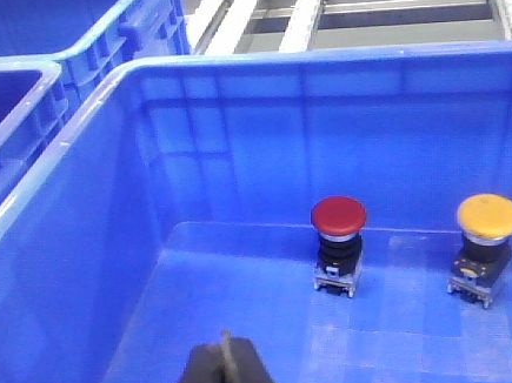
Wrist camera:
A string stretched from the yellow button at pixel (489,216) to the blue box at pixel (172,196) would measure 10.2 inches.
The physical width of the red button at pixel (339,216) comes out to 1.4 inches.
